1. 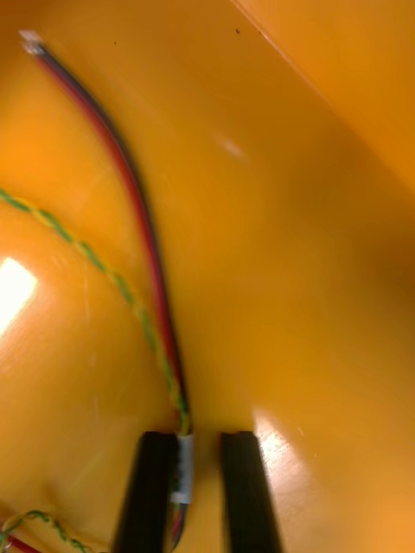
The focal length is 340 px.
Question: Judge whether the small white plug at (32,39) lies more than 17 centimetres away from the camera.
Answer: No

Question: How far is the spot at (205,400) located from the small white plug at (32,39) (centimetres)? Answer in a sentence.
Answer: distance from the spot at (205,400) to the small white plug at (32,39) is roughly 9.6 centimetres

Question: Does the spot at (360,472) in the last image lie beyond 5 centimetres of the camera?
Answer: Yes

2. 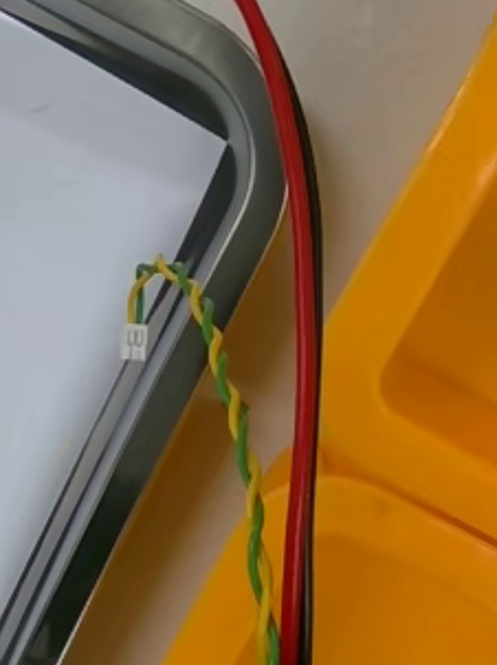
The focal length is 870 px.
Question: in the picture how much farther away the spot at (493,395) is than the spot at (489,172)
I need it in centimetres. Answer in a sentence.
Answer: From the camera, the spot at (493,395) is more distant than the spot at (489,172) by 7.3 centimetres.

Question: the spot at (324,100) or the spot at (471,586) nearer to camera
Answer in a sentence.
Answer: Of the spot at (324,100) and the spot at (471,586), the shallower in depth is the spot at (471,586).

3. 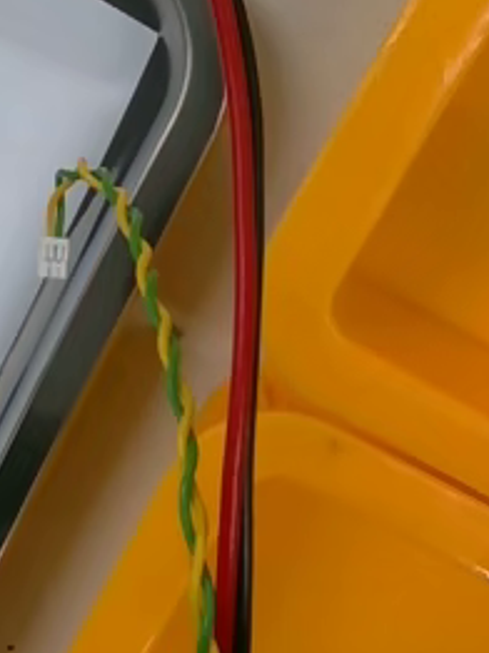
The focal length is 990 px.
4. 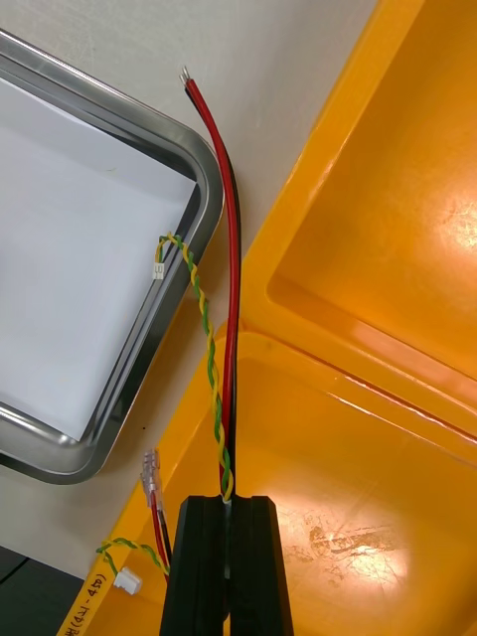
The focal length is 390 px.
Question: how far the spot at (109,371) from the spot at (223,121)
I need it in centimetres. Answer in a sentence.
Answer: The distance separating the spot at (109,371) and the spot at (223,121) is roughly 18.4 centimetres.

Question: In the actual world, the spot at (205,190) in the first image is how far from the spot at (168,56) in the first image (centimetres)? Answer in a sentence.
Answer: distance from the spot at (205,190) in the first image to the spot at (168,56) in the first image is roughly 2.9 centimetres

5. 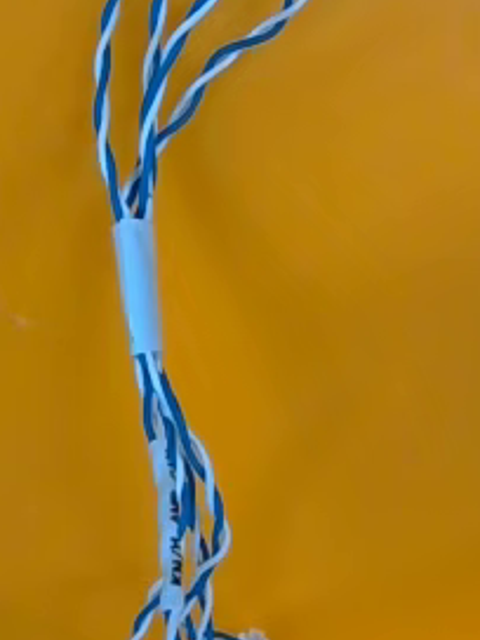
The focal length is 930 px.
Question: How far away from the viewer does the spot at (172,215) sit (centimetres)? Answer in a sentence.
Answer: Seen from the camera, the spot at (172,215) lies at a depth of 15.1 centimetres.

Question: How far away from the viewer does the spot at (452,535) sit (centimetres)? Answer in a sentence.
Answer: The z-distance from the camera to the spot at (452,535) is 17.5 centimetres.

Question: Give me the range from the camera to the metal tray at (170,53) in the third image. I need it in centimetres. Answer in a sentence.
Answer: The distance from the camera to the metal tray at (170,53) in the third image comes out to 23.4 centimetres.

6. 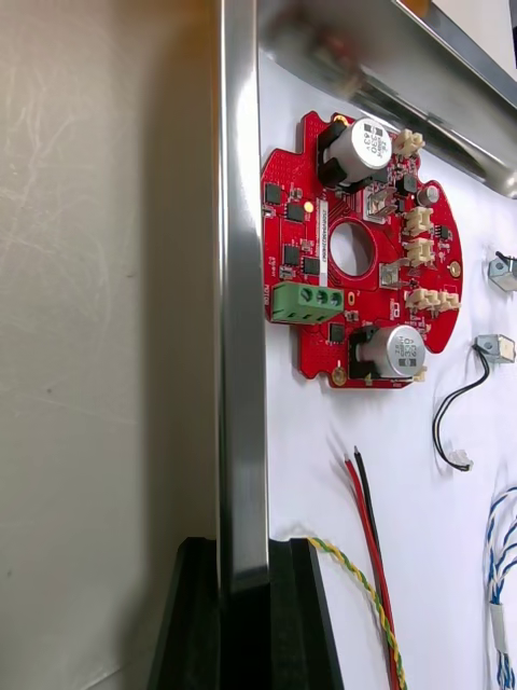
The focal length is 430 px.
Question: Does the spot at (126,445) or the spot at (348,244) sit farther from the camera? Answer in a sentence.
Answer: In this photo, of the spot at (126,445) and the spot at (348,244), the more distant one is the spot at (348,244).

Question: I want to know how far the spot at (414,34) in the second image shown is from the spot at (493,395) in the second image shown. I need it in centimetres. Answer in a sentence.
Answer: A string stretched from the spot at (414,34) in the second image shown to the spot at (493,395) in the second image shown would measure 10.4 centimetres.

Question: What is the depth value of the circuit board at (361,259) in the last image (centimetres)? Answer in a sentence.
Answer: The circuit board at (361,259) in the last image appears at a camera distance of 15.0 centimetres.

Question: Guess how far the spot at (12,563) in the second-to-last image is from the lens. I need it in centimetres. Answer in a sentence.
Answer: Judging by eye, the spot at (12,563) in the second-to-last image is 16.8 centimetres from the camera.

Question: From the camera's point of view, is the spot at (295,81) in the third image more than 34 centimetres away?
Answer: No

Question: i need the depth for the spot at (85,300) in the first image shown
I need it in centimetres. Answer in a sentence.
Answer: Measured from the camera, the spot at (85,300) in the first image shown is 8.7 centimetres away.

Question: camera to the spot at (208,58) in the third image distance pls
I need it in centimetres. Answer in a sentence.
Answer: The spot at (208,58) in the third image sits 22.4 centimetres from the camera.

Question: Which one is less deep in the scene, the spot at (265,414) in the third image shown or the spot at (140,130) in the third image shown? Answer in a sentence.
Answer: Of the spot at (265,414) in the third image shown and the spot at (140,130) in the third image shown, the one in front from the camera's view is the spot at (265,414) in the third image shown.

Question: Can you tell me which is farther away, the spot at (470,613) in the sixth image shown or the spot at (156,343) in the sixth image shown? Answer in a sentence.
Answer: Between the spot at (470,613) in the sixth image shown and the spot at (156,343) in the sixth image shown, the more distant from the lens is the spot at (470,613) in the sixth image shown.

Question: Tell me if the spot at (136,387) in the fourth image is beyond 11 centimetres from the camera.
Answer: Yes

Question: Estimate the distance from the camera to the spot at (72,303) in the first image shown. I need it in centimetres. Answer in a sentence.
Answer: Looking through the camera, the spot at (72,303) in the first image shown is about 8.8 centimetres away.

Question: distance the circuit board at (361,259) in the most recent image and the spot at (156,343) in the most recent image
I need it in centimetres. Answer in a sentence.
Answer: From the circuit board at (361,259) in the most recent image to the spot at (156,343) in the most recent image it is 8.2 centimetres.

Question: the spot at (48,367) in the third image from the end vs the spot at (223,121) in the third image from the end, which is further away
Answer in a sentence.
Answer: Comparing the spot at (223,121) in the third image from the end and the spot at (48,367) in the third image from the end, the more distant object is the spot at (48,367) in the third image from the end.

